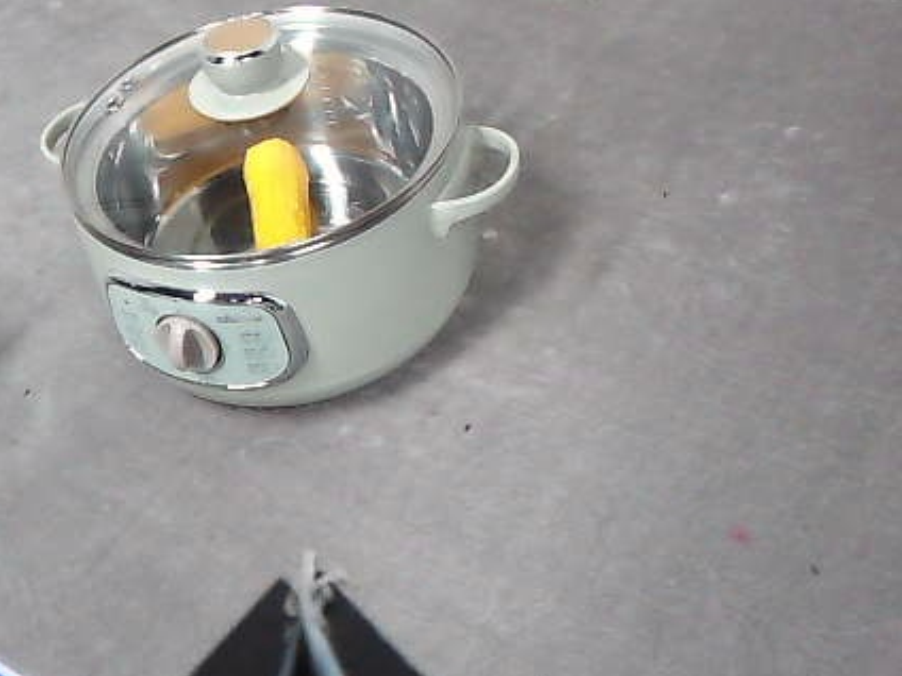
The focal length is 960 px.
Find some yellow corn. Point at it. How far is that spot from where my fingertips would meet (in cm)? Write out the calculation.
Where the fingertips would meet: pixel (320, 645), depth ≈ 12.3 cm
Yellow corn: pixel (279, 190), depth ≈ 59.8 cm
Forward = object depth - fingertip depth = 59.8 - 12.3 = 47.5 cm
Right of the fingertips ≈ -2.2 cm
Down from the fingertips ≈ -17.1 cm
Total distance = sqrt(forward^2 + right^2 + down^2) = sqrt(47.5^2 + (-2.2)^2 + (-17.1)^2) = 50.5 cm
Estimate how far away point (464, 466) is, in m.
0.55
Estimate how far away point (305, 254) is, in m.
0.49
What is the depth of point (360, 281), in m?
0.51
